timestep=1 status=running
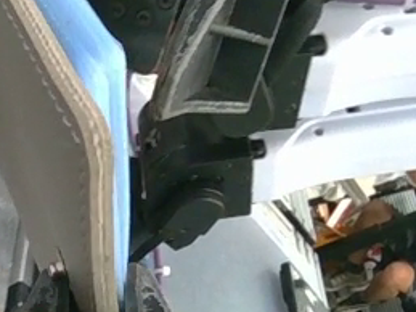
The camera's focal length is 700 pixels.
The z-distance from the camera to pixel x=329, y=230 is 3.85m.
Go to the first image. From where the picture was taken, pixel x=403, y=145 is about 0.44m away.
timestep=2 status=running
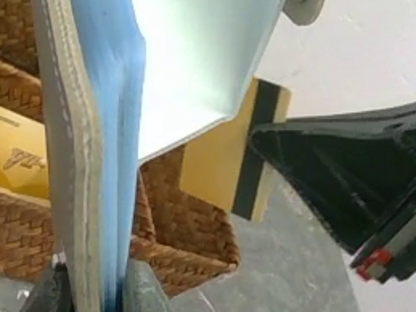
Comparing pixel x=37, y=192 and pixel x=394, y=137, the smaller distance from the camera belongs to pixel x=394, y=137.
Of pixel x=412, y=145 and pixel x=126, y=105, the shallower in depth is pixel x=126, y=105.
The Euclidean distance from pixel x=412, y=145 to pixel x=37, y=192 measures 0.26m.
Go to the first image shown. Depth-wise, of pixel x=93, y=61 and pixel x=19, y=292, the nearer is pixel x=93, y=61.
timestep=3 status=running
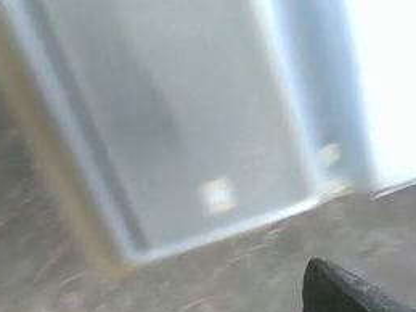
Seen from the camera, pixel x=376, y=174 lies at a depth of 0.20m.
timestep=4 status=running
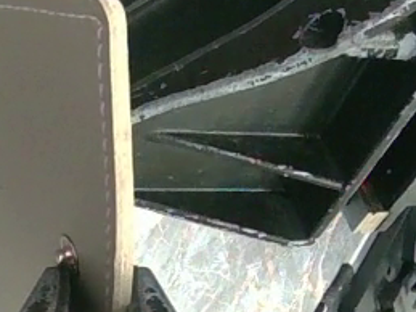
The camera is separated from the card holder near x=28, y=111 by 0.13m.
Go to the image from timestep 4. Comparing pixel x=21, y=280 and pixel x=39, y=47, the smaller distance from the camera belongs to pixel x=39, y=47.
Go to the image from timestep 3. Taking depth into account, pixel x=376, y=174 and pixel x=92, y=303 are 0.14m apart.
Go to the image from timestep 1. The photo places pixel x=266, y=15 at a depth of 0.24m.
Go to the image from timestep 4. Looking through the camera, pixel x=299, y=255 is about 0.35m away.
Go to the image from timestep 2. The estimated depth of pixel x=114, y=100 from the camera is 0.10m.
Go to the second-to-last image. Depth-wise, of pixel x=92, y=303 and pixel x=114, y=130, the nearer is pixel x=114, y=130.
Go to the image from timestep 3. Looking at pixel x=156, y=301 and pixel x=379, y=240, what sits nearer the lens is pixel x=156, y=301.
